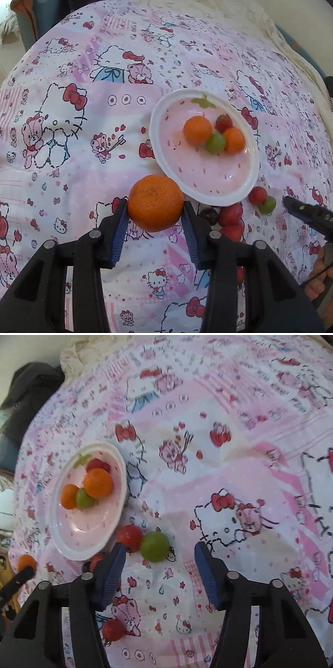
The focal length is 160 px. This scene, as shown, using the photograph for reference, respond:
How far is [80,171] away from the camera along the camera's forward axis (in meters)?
0.167

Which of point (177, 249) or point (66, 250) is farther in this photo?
point (177, 249)

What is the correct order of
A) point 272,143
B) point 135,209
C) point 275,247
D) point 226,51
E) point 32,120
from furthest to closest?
point 226,51 > point 272,143 > point 275,247 > point 32,120 > point 135,209

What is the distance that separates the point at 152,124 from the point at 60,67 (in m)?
0.194

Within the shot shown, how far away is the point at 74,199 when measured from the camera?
0.154 metres

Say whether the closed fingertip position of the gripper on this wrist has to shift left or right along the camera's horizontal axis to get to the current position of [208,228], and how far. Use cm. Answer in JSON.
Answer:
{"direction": "right", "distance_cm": 3.6}

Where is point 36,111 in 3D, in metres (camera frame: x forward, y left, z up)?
(0.161, 0.188, 0.082)

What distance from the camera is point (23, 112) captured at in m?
0.153

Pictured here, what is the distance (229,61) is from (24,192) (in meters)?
0.528

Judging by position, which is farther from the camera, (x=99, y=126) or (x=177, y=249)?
(x=99, y=126)

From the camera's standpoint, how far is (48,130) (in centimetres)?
16.7

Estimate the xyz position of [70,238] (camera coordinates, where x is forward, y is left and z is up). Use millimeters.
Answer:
(143, 108, -84)

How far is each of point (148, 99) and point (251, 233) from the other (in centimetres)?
26.9

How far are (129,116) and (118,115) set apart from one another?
1.5cm

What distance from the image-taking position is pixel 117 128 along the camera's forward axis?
0.210 m

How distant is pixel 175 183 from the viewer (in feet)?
0.388

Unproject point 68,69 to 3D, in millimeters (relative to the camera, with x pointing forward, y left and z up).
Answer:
(185, 158, 161)

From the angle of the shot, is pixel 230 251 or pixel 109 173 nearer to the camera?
pixel 230 251

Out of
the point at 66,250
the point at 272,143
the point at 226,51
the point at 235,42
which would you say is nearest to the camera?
the point at 66,250

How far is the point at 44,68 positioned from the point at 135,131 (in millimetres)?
207

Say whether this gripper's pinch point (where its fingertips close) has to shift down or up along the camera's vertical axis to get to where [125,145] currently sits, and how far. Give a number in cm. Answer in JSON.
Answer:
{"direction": "up", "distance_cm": 6.2}

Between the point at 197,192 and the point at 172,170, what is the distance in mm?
43

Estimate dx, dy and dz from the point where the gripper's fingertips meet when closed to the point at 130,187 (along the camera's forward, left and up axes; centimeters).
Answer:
(4.7, 3.1, 0.8)

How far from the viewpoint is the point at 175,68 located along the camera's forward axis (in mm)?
278

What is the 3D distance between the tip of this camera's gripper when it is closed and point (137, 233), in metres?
0.066

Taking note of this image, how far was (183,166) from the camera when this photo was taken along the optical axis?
0.226m

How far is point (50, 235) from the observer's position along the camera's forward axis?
13.3 centimetres
